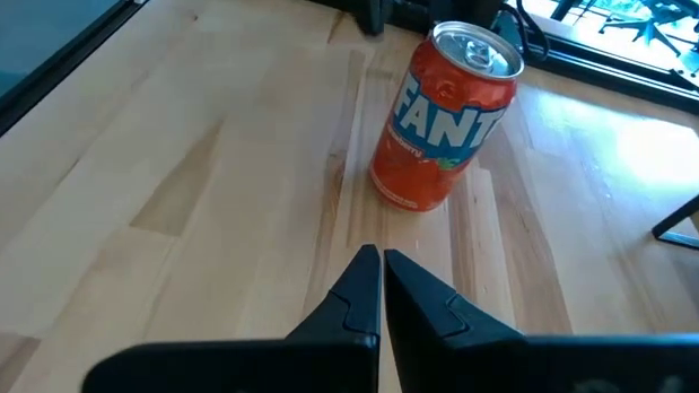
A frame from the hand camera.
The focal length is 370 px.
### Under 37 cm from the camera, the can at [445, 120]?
yes

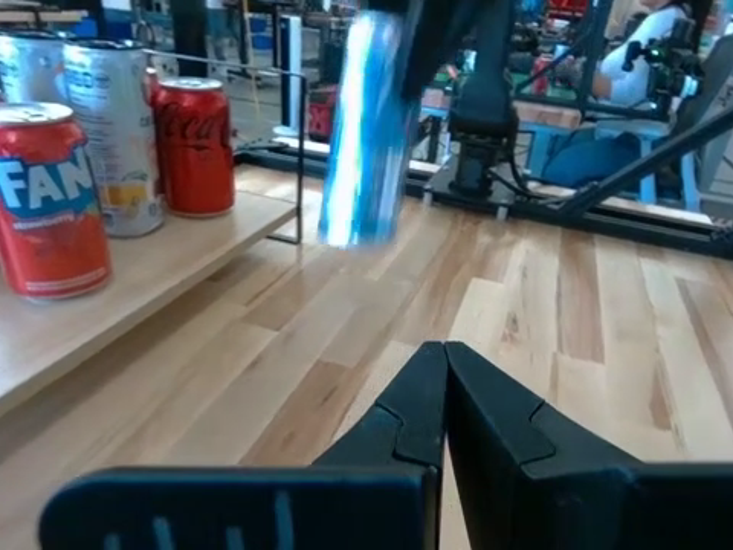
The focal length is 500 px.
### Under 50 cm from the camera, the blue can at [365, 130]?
yes

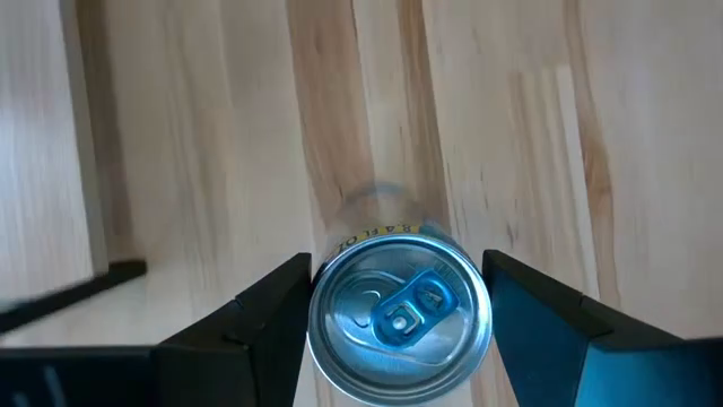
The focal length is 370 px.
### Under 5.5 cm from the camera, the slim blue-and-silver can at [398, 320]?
no

